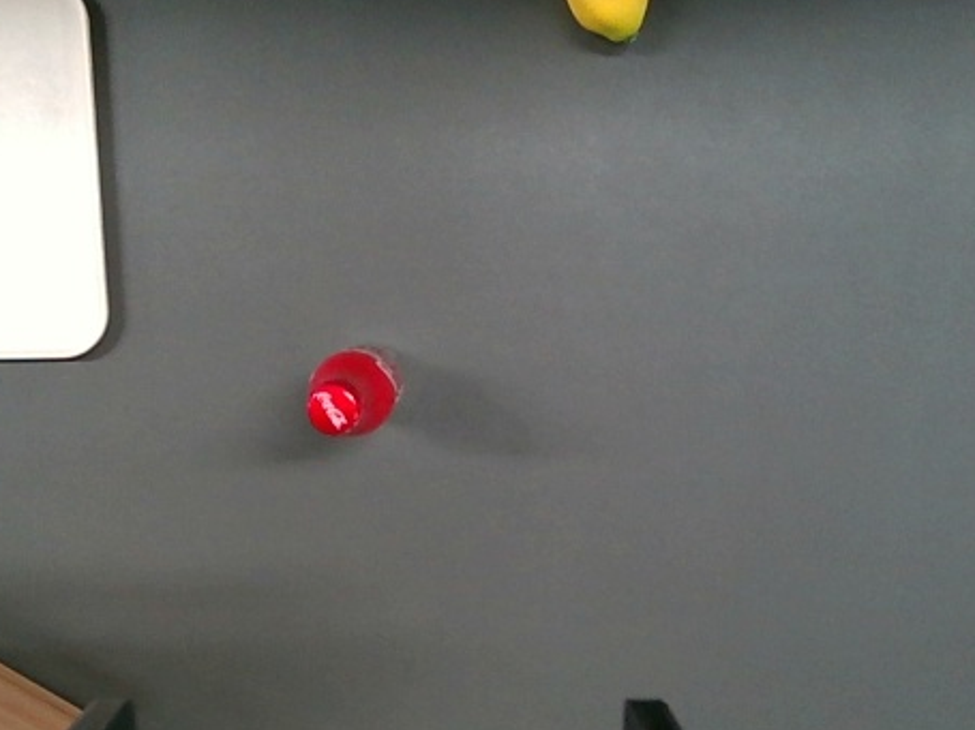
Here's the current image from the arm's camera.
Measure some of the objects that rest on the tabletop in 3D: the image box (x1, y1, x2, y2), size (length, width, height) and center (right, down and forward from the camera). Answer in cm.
1. red bottle: [309, 347, 403, 437], [5.0, 4.6, 16.0], [-8.1, 1.2, 53.1] cm

